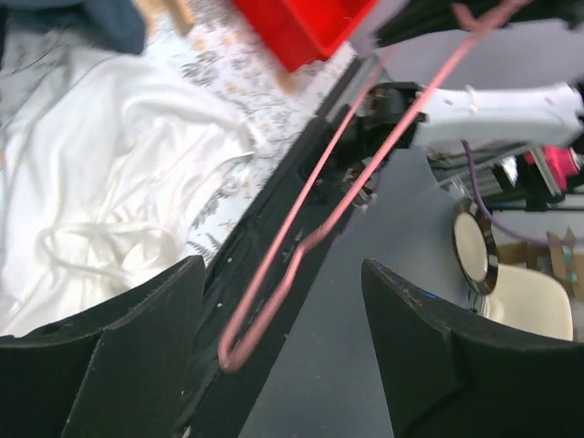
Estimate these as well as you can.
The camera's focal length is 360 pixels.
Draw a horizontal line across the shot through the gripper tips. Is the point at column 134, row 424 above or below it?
Below.

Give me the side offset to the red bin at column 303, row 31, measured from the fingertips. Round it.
2 cm to the right.

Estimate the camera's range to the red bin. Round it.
47 cm.

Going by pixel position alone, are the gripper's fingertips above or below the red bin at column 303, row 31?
Below.

